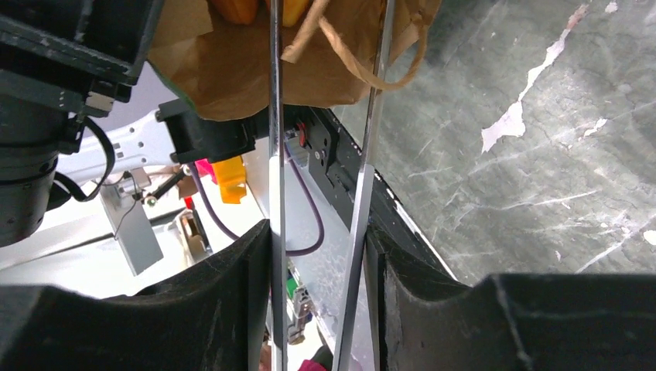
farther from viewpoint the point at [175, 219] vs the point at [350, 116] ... The point at [175, 219].
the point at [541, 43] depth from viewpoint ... 15.5 cm.
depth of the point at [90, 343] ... 3.7 cm.
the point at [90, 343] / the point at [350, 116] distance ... 31.0 cm.
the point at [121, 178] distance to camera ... 88.7 cm.
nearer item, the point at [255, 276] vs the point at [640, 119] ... The point at [255, 276].
